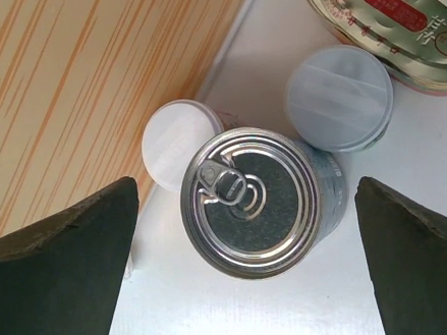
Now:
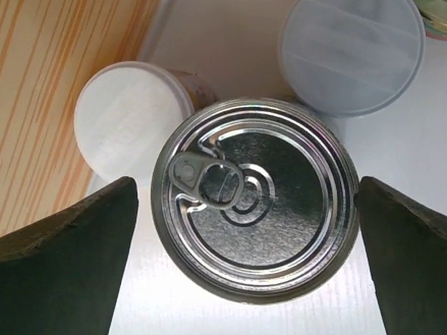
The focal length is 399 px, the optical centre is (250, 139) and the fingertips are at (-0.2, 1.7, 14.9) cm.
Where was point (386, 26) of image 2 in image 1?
[363, 83]
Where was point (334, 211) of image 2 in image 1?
[305, 217]
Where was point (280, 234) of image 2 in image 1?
[265, 230]
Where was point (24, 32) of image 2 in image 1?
[116, 74]
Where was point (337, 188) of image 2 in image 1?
[309, 200]
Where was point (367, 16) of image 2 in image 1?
[349, 76]
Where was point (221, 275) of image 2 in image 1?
[220, 255]
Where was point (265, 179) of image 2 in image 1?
[261, 187]
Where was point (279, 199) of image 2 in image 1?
[268, 203]
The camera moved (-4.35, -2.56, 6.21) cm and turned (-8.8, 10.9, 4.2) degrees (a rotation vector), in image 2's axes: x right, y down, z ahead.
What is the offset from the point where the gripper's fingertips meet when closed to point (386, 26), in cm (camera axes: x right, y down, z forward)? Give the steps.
Match in image 1: (363, 83)
Lens distortion: small
With the camera's turn undone = (363, 83) rotated by (8.8, -10.9, -4.2) degrees = (280, 16)
Parallax in x = 280 - 386 = -106 px
Pixels from centre = 280 - 250 = 30 px
Depth = (focal length * move right - pixels from centre * move ahead) / parallax = (399 * (-4.35) - 30 * 6.21) / (-106) = (-1735.65 - 186.3) / (-106) = -1921.95 / (-106) = 18.1 cm
Right of the camera = (x - centre x) * depth / focal length = (386 - 250) * 18.1 / 399 = 6.2 cm
Down from the camera = (y - centre y) * depth / focal length = (26 - 139) * 18.1 / 399 = -5.1 cm
Offset = (right, down, depth) - fingertips = (6.2, -5.1, 18.1) - (-0.2, 1.7, 14.9) = (6.4, -6.8, 3.2) cm
If I closed now, would that point be between the fingertips? no
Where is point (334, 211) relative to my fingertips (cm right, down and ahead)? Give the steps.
Match in image 1: (305, 217)
Lens distortion: small
With the camera's turn undone = (305, 217) rotated by (8.8, -10.9, -4.2) degrees = (232, 153)
Parallax in x = 232 - 334 = -102 px
Pixels from centre = 232 - 250 = -18 px
Depth = (focal length * move right - pixels from centre * move ahead) / parallax = (399 * (-4.35) - (-18) * 6.21) / (-102) = (-1735.65 - (-111.78)) / (-102) = -1623.87 / (-102) = 15.9 cm
Right of the camera = (x - centre x) * depth / focal length = (334 - 250) * 15.9 / 399 = 3.3 cm
Down from the camera = (y - centre y) * depth / focal length = (211 - 139) * 15.9 / 399 = 2.9 cm
Offset = (right, down, depth) - fingertips = (3.3, 2.9, 15.9) - (-0.2, 1.7, 14.9) = (3.5, 1.2, 1.0) cm
If I closed now, would that point be between the fingertips? maybe
